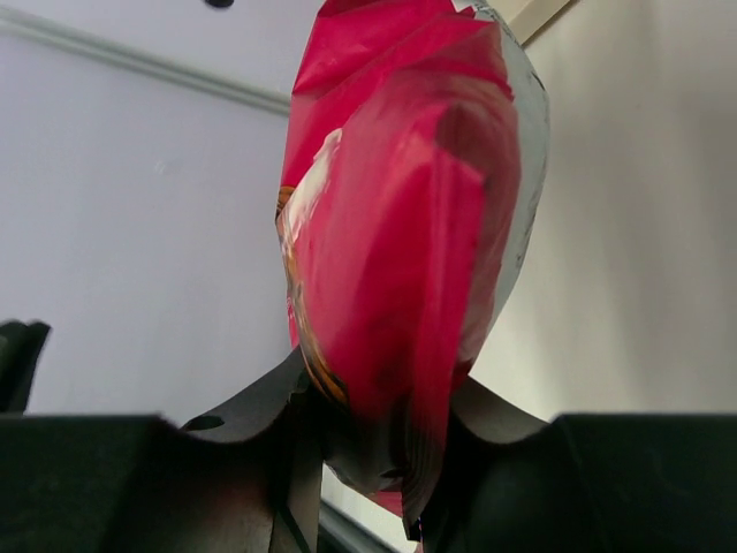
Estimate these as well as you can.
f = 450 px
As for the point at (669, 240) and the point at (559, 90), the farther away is the point at (559, 90).
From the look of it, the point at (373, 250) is 7.7 cm from the camera.
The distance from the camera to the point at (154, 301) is 77.2 cm.
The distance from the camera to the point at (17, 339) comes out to 31.1 cm.
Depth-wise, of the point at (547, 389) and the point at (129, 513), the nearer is the point at (129, 513).
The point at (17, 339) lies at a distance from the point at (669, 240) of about 40.5 cm.
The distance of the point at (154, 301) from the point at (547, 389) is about 69.8 cm.
